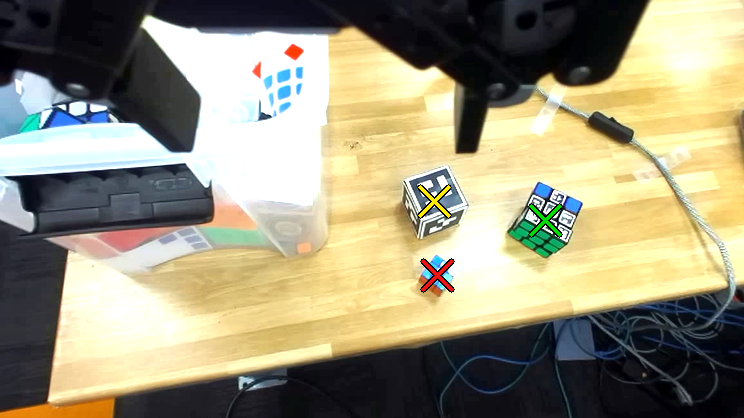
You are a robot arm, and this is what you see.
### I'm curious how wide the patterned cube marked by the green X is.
roughly 5.8cm

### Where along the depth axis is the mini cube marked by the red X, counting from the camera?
roughly 51.7cm

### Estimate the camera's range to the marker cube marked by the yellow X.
roughly 51.7cm

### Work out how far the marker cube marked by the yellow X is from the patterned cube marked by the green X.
roughly 12.2cm

